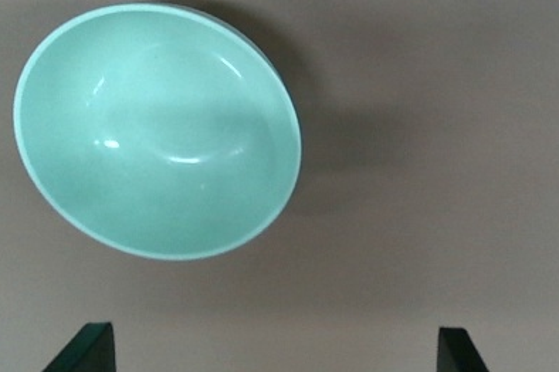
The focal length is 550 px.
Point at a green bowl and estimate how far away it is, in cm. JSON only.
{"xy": [158, 132], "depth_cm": 30.8}
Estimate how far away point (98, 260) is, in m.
0.358
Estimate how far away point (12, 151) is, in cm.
32.3
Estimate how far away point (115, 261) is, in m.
0.359
